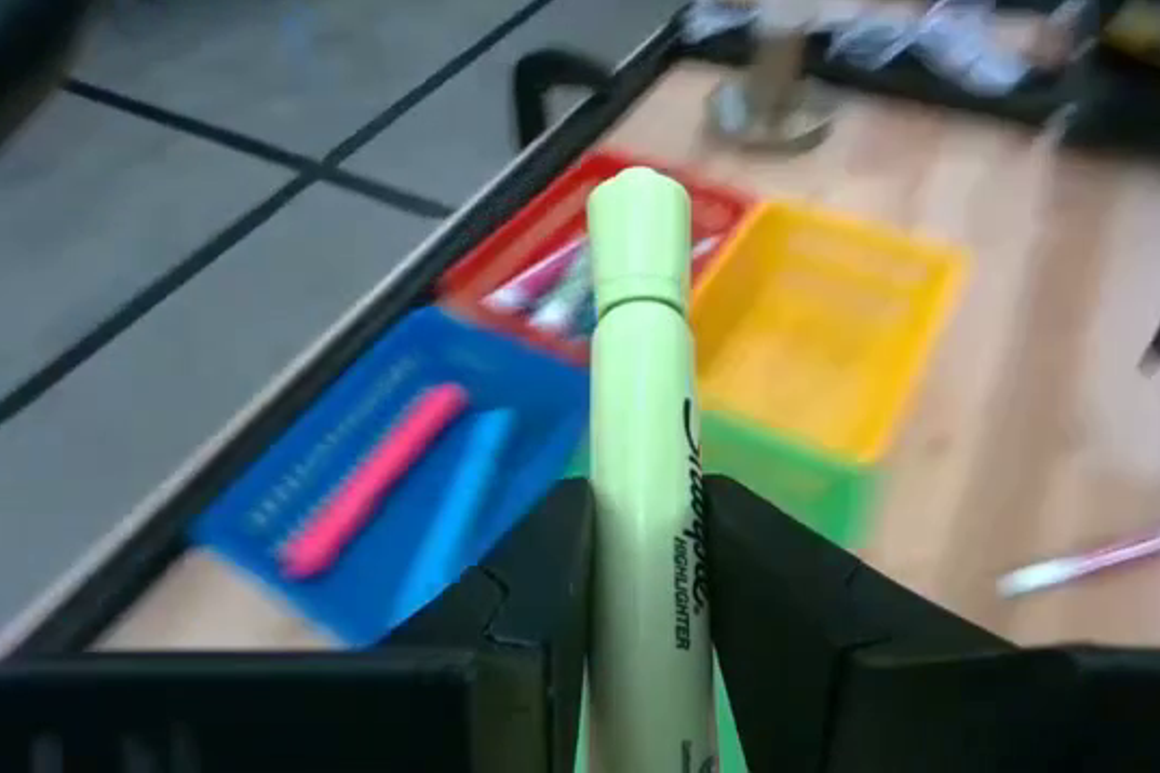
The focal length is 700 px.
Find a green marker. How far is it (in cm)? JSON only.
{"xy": [651, 620], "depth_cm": 8.6}
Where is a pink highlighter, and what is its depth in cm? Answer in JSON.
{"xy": [314, 547], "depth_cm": 32.4}
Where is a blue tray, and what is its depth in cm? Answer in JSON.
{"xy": [435, 350], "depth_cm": 36.8}
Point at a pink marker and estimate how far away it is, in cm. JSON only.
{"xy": [525, 288], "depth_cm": 40.7}
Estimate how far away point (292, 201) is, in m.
2.008
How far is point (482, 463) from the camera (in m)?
0.356
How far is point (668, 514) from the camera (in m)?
0.091
